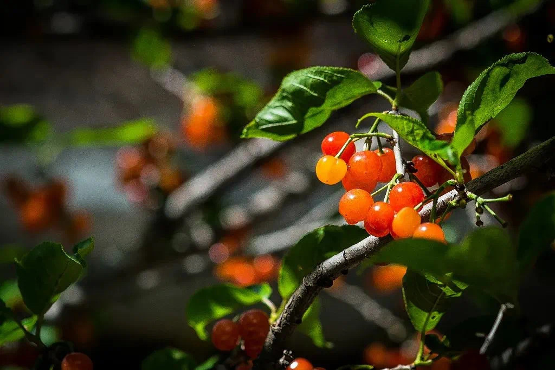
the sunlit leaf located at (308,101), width Around 1.8 cm
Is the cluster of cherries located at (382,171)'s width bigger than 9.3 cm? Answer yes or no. No
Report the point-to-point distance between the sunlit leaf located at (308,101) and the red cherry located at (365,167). Around 2.8 cm
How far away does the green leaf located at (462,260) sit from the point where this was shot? Around 17.0 cm
